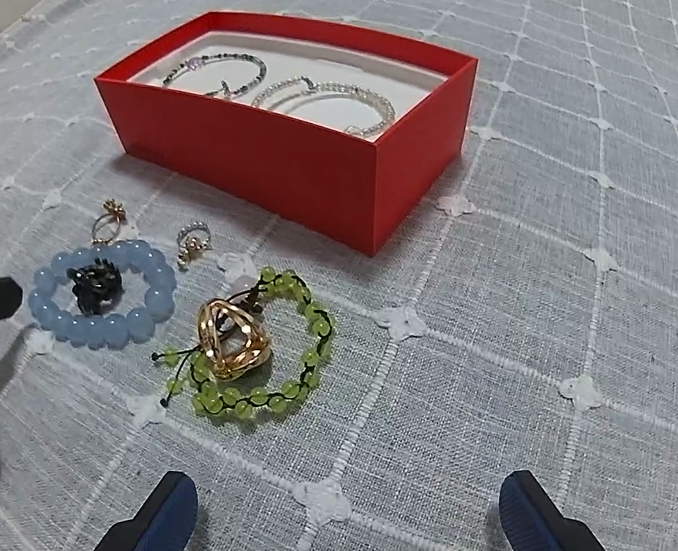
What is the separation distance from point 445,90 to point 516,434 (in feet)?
0.435

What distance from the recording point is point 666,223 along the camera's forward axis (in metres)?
0.190

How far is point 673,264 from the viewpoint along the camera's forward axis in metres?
0.171

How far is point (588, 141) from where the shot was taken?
0.234m

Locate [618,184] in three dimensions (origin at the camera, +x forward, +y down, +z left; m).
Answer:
(0.210, -0.060, -0.158)

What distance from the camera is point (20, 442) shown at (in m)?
0.130

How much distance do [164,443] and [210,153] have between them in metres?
0.129

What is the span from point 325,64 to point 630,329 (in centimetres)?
19.3

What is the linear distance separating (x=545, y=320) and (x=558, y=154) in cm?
12.2

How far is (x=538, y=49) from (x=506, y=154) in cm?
20.1

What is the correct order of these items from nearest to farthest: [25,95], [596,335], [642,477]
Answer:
[642,477] < [596,335] < [25,95]

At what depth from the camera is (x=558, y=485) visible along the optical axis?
0.115 m

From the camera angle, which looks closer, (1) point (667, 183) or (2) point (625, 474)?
(2) point (625, 474)

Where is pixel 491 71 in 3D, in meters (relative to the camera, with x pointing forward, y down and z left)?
(0.286, -0.156, -0.109)

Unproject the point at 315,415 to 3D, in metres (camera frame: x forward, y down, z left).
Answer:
(0.136, 0.045, 0.008)

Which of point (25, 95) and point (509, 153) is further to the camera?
point (25, 95)

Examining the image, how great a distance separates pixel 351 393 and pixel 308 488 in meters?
0.035

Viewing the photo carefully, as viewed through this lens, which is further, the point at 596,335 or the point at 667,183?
the point at 667,183

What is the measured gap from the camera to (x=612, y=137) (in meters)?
0.240

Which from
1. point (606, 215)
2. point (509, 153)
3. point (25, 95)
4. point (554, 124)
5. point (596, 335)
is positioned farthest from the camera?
point (25, 95)

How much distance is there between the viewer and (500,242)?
0.178m

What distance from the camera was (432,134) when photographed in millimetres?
173

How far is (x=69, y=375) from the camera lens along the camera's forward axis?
0.490 ft
